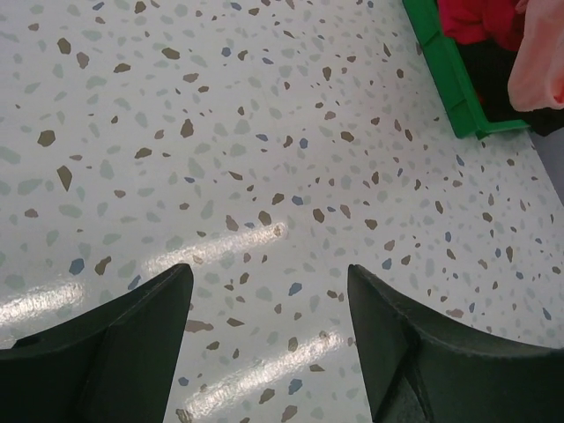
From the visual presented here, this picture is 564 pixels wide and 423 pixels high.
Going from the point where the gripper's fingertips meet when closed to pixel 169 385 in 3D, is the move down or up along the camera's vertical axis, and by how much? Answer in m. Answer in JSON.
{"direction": "down", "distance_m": 0.035}

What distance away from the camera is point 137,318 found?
9.3 cm

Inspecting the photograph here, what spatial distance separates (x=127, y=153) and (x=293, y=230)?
20.4cm

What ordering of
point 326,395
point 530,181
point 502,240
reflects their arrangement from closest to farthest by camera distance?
point 326,395 → point 502,240 → point 530,181

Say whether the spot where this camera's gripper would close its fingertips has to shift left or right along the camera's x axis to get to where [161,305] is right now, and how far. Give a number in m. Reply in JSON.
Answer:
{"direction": "left", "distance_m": 0.033}

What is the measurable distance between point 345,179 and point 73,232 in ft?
1.05

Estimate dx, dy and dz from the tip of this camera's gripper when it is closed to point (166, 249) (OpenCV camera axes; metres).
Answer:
(-0.117, 0.012, 0.207)

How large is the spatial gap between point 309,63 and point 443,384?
1.634 ft

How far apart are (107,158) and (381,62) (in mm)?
430

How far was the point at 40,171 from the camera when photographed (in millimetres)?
332

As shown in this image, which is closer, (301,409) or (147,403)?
(147,403)

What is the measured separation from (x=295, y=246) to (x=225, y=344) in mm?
133

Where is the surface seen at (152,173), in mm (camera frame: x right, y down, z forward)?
(-146, -45, 371)

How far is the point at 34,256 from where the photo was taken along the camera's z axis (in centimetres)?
31.2

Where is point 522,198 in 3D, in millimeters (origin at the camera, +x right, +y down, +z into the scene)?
(404, -27, 585)

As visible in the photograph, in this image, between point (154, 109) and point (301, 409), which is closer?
point (301, 409)

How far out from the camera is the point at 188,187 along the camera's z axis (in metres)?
0.38

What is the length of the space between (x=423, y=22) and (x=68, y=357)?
26.50 inches

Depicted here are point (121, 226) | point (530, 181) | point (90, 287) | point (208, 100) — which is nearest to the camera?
point (90, 287)

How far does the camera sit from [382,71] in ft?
1.78

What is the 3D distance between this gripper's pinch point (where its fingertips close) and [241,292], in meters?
0.23

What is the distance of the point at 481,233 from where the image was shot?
52.7 cm

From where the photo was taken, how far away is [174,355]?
0.12 m

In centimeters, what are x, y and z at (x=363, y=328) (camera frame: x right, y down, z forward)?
(2.7, 4.0, 12.1)

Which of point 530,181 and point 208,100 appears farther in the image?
point 530,181

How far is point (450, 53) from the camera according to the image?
0.53 m

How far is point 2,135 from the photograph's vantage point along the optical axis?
32.8 cm
